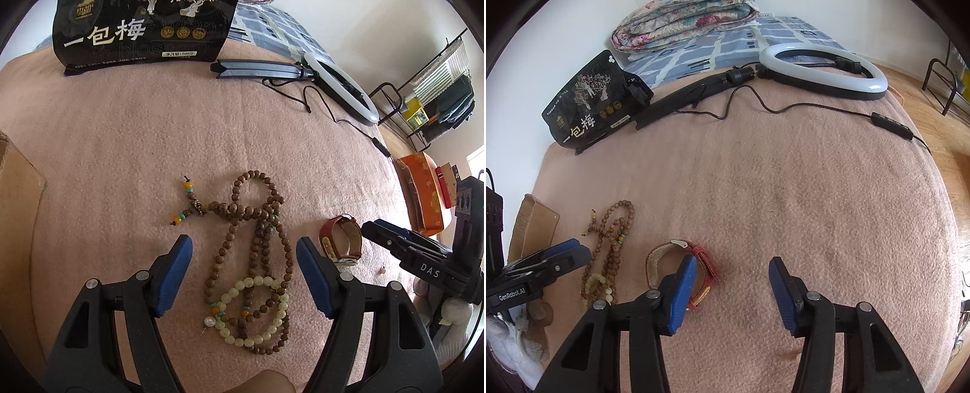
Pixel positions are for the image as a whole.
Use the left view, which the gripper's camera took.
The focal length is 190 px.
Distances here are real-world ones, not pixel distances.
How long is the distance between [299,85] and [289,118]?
0.114 metres

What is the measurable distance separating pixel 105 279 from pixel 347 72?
6.813 feet

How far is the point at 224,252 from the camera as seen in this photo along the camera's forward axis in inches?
5.18

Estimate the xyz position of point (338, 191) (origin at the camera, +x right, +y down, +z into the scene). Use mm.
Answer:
(119, 1, 212)

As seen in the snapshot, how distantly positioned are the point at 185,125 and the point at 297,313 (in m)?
0.204

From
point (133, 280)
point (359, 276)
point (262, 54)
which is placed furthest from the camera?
point (262, 54)

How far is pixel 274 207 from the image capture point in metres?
0.159

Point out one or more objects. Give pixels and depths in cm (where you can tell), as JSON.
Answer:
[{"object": "cardboard box", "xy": [12, 187]}, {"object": "brown bead necklace", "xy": [257, 229]}, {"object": "pink bed blanket", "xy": [121, 145], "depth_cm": 13.4}]

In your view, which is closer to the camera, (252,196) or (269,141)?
(252,196)

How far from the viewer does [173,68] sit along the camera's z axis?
0.623ft

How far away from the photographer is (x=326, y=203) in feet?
0.641

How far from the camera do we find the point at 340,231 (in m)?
0.189

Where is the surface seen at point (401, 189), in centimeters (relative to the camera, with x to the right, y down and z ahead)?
(37.8, -0.3, 32.6)

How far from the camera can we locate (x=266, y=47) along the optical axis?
339mm

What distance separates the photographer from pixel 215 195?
0.151m

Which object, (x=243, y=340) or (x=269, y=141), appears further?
(x=269, y=141)

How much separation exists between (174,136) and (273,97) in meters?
0.154

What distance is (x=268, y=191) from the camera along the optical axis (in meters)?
0.172
